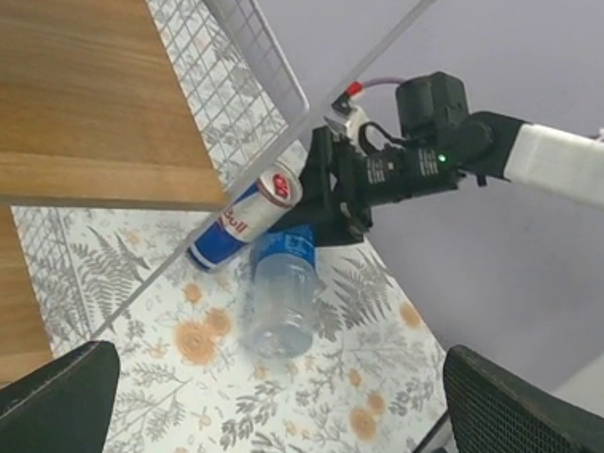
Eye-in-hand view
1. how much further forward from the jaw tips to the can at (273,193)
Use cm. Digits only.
34.5
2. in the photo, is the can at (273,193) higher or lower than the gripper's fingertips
higher
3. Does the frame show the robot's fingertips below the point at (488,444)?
no
